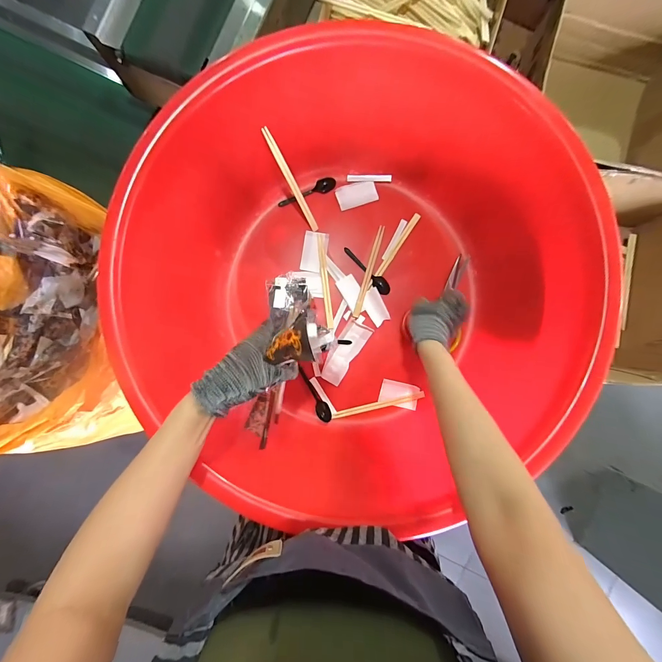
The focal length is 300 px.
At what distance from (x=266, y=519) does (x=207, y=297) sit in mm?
383

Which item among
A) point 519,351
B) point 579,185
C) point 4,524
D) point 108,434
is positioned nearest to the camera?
point 579,185

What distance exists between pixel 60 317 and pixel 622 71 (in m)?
1.221

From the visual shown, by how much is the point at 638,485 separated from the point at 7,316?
2.081 m

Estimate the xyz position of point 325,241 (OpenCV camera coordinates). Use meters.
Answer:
(-0.011, -0.180, 0.606)

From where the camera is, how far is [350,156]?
0.594 meters

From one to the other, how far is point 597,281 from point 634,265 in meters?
0.300

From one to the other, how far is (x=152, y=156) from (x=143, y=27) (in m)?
0.381

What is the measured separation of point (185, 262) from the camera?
517 millimetres

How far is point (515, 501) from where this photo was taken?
28.9cm

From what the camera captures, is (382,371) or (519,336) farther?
(382,371)

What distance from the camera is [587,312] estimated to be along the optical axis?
16.33 inches

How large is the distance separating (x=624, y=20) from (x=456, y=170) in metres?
0.386

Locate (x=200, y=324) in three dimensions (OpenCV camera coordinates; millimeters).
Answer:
(-238, -11, 548)

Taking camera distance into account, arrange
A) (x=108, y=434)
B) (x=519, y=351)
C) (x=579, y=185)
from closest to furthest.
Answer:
(x=579, y=185), (x=519, y=351), (x=108, y=434)

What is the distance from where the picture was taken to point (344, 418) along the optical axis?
0.606 metres

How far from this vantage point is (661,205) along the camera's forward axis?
544mm

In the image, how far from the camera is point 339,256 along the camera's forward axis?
0.612 meters

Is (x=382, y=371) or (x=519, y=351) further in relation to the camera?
(x=382, y=371)

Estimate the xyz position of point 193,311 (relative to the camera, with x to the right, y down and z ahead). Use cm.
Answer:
(-24.5, -3.5, 53.6)

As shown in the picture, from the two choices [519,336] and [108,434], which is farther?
[108,434]

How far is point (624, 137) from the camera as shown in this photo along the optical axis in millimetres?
616

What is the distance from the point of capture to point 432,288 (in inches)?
23.95
